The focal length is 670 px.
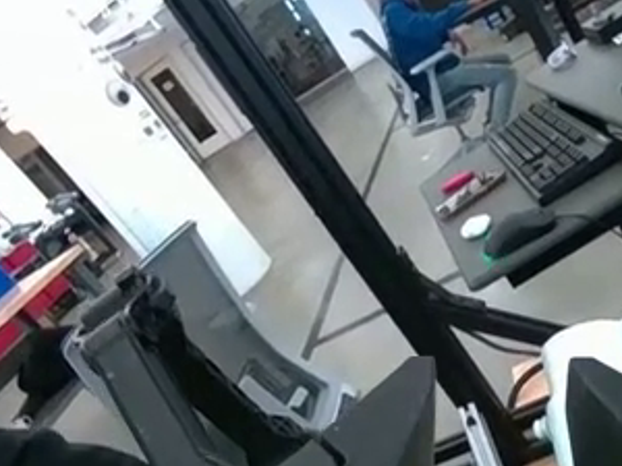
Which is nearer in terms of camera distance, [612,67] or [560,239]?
[560,239]

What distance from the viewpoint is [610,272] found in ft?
7.457

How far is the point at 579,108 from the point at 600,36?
0.295 m

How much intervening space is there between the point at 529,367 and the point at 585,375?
2.618ft

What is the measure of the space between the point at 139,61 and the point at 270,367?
13.547 feet

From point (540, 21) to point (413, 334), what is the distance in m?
3.118

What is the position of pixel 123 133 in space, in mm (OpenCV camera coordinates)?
(-1135, -615, 4530)

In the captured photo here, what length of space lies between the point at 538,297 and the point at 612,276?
0.984ft

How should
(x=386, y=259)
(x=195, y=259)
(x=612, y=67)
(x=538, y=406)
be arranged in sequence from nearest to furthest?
(x=386, y=259) → (x=538, y=406) → (x=612, y=67) → (x=195, y=259)

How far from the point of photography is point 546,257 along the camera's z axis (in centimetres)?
97.7

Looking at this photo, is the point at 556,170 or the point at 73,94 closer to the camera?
the point at 556,170

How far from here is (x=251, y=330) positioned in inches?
73.75

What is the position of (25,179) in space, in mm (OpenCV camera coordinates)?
(-1953, -368, 5193)

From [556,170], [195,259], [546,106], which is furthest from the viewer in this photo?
[195,259]

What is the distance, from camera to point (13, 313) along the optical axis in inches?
142.79

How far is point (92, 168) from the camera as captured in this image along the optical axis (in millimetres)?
4312

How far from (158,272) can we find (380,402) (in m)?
1.637

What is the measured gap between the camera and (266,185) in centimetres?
582.4

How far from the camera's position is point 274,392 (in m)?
1.753

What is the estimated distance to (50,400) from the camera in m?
3.758

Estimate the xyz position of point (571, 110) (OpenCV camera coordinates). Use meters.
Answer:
(0.500, -0.237, 1.241)

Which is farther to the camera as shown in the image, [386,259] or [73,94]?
[73,94]

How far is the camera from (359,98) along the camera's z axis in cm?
565.3
